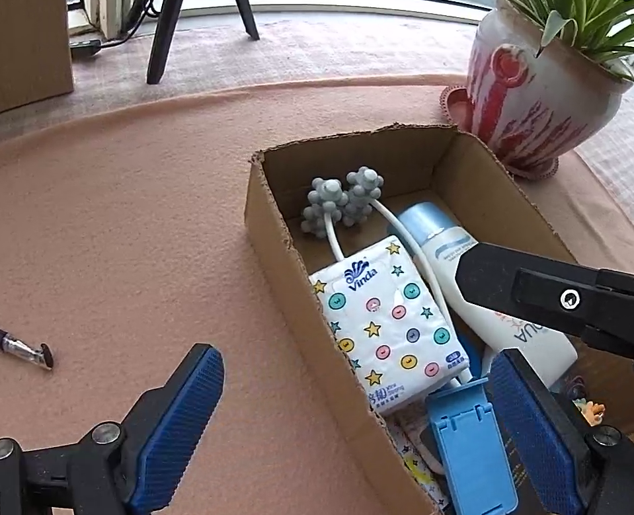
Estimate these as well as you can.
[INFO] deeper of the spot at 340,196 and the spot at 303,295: spot at 340,196
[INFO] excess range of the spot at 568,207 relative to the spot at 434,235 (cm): 12.2
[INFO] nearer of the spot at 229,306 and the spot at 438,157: spot at 229,306
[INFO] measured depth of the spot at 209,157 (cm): 29.0
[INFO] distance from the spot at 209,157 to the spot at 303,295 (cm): 15.9
